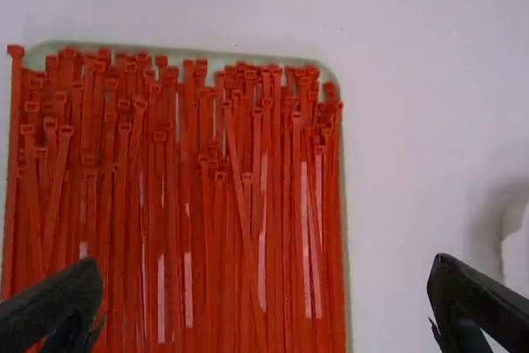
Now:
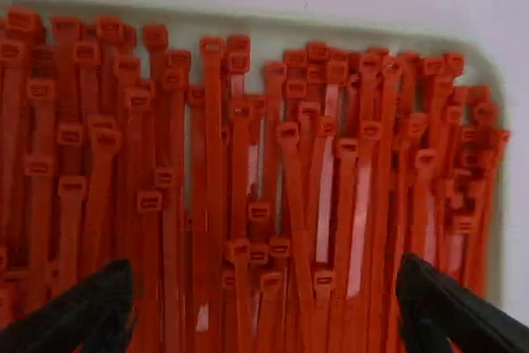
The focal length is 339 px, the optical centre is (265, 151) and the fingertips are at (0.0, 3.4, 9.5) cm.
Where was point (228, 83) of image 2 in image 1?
[197, 81]
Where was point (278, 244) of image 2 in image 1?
[223, 159]
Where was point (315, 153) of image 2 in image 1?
[240, 114]
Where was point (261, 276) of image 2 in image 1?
[215, 174]
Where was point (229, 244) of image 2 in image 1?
[198, 156]
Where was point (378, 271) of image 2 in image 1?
[276, 175]
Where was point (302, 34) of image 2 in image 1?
[233, 58]
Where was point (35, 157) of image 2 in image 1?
[109, 113]
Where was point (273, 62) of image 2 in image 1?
[219, 71]
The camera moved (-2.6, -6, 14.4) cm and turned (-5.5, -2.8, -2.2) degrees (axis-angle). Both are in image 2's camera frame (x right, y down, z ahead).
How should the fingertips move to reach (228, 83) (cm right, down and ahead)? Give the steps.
Match in image 1: (197, 81)
Lens distortion: small
With the camera's turn undone = (197, 81) rotated by (5.5, 2.8, 2.2) degrees = (216, 45)
Parallax in y = 45 - 83 = -38 px
Pixels from centre = 45 - 151 = -106 px
Depth = (focal length × move down - pixels from centre × move ahead) / parallax = (339 × (-6) - (-106) × 14.4) / (-38) = (-2034 - (-1526.4)) / (-38) = -507.6 / (-38) = 13.4 cm
Right of the camera = (x - centre x) × depth / focal length = (228 - 265) × 13.4 / 339 = -1.5 cm
Down from the camera = (y - centre y) × depth / focal length = (83 - 151) × 13.4 / 339 = -2.7 cm
Offset = (right, down, depth) - fingertips = (-1.5, -2.7, 13.4) - (0.0, 3.4, 9.5) = (-1.5, -6.1, 3.9) cm
If I closed now, would that point be between the fingertips? no
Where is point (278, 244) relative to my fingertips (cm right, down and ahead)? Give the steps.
Match in image 1: (223, 159)
Lens distortion: small
With the camera's turn undone = (223, 159) rotated by (5.5, 2.8, 2.2) degrees = (240, 125)
Parallax in y = 125 - 244 = -119 px
Pixels from centre = 125 - 151 = -26 px
Depth = (focal length × move down - pixels from centre × move ahead) / parallax = (339 × (-6) - (-26) × 14.4) / (-119) = (-2034 - (-374.4)) / (-119) = -1659.6 / (-119) = 13.9 cm
Right of the camera = (x - centre x) × depth / focal length = (278 - 265) × 13.9 / 339 = 0.5 cm
Down from the camera = (y - centre y) × depth / focal length = (244 - 151) × 13.9 / 339 = 3.8 cm
Offset = (right, down, depth) - fingertips = (0.5, 3.8, 13.9) - (0.0, 3.4, 9.5) = (0.5, 0.4, 4.4) cm
If I closed now, would that point be between the fingertips? no
